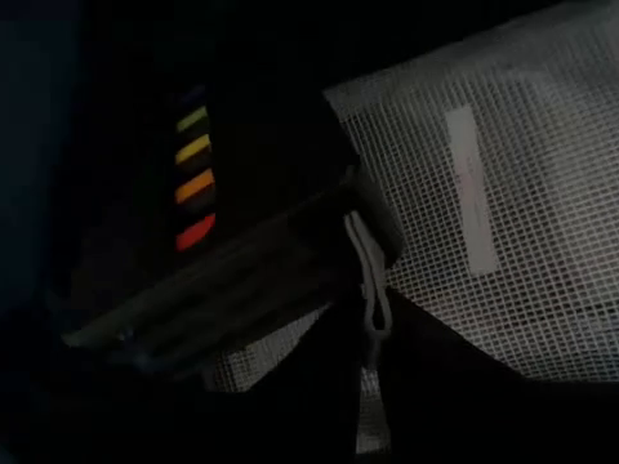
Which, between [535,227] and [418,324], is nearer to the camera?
[418,324]

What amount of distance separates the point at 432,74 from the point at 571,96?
65 millimetres

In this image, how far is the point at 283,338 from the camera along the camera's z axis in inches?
8.79

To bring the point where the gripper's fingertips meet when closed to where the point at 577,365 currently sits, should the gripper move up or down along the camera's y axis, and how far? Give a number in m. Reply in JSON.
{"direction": "down", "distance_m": 0.037}

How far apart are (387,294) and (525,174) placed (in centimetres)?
12.1

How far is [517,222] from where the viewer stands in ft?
0.591

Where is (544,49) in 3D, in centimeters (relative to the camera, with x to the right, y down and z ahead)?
(10.9, -8.4, 18.9)

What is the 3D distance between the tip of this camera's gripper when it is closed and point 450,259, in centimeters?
9.8

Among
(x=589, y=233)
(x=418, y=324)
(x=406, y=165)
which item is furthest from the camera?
(x=406, y=165)

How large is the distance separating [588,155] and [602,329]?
7.3 cm

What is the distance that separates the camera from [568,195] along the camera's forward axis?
0.173 meters

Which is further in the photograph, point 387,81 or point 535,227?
point 387,81

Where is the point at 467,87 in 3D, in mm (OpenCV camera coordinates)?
(76, -70, 199)

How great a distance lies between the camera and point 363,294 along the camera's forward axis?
10.0 centimetres

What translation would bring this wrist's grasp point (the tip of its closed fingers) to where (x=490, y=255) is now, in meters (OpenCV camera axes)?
(0.067, -0.010, 0.074)

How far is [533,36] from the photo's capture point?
194 millimetres

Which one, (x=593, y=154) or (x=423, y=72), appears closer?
(x=593, y=154)

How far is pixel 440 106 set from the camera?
0.665ft

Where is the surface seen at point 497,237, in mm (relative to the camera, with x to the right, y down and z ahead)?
(84, 3, 184)

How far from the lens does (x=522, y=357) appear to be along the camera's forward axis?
17.9 cm

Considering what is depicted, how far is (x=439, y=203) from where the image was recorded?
0.650 feet

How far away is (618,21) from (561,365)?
0.501 ft

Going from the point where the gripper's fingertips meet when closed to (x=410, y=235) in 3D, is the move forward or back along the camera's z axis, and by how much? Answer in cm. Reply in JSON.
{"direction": "forward", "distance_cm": 9.2}

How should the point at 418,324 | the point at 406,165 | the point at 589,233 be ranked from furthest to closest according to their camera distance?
the point at 406,165 > the point at 589,233 > the point at 418,324

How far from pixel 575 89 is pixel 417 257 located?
101 mm

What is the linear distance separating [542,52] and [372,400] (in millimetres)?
184

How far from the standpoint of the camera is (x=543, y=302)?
17.5 cm
